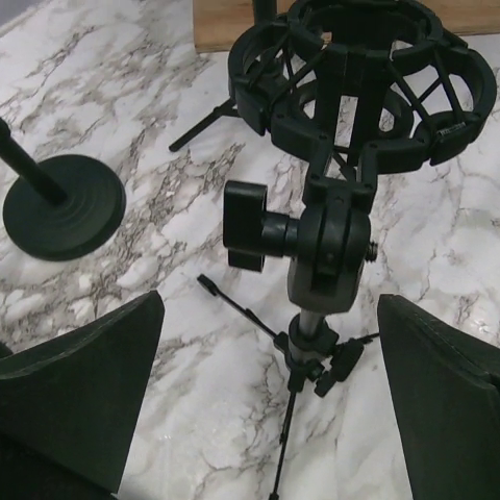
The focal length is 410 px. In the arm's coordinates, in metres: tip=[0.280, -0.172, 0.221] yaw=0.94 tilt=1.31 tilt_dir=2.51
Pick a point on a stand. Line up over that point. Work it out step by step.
Stand: pixel (64, 207)
Spot straight below the gripper: (285, 382)
Offset right in the picture ≈ -0.203 m
Offset up in the picture ≈ 0.150 m
Picture right, in the arm's axes = (cos(yaw), sin(yaw)) = (cos(0.94), sin(0.94)) = (0.590, 0.808)
Picture up, in the arm's axes = (-sin(yaw), cos(yaw)) = (-0.808, 0.590)
Move = offset right × picture right + offset up × picture up = -0.203 × (0.590, 0.808) + 0.150 × (-0.808, 0.590) = (-0.241, -0.076) m
Goal = tip + move = (0.280, -0.172) + (-0.241, -0.076) = (0.039, -0.248) m
Length of the move = √((-0.241)² + (-0.076)²) = 0.253 m
Lined up to begin with (within 0.02 m)? 0.253 ≥ 0.02, so no
